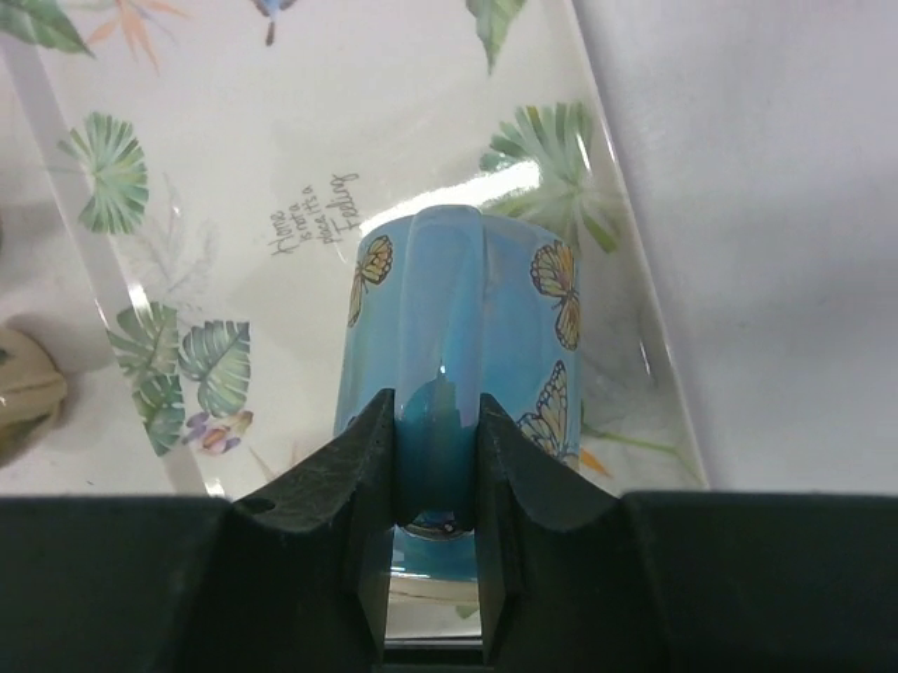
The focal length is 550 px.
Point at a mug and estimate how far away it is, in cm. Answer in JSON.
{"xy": [466, 297], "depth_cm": 13.7}
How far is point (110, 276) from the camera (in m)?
0.345
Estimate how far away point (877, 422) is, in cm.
22.1
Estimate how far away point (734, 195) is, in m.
0.220
